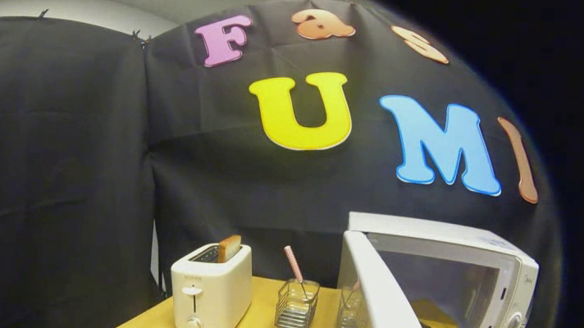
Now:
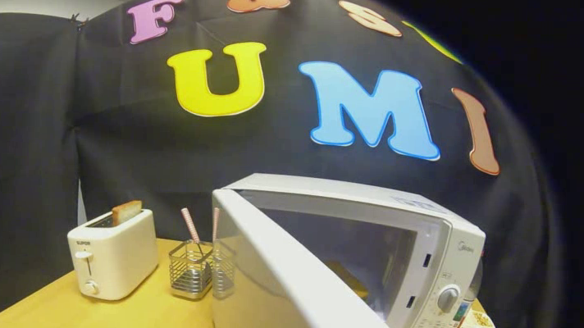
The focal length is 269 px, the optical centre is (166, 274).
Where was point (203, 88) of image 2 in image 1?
[290, 120]
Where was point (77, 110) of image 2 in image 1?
[153, 134]
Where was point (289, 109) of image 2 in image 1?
[372, 144]
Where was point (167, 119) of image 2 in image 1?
[252, 149]
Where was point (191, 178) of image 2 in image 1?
[277, 213]
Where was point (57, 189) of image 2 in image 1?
[132, 216]
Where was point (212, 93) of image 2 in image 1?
[300, 125]
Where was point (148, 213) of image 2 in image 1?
[248, 250]
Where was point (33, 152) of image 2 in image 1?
[110, 175]
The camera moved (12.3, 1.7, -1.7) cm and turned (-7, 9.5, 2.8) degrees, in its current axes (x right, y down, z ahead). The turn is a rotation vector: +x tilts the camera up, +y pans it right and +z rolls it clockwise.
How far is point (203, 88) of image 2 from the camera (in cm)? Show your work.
Same point in image 1: (290, 120)
Lens distortion: too large to triangulate
Estimated depth ~ 60.4 cm
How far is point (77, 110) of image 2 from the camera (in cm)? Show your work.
Same point in image 1: (153, 134)
Lens distortion: too large to triangulate
Estimated depth ~ 84.6 cm
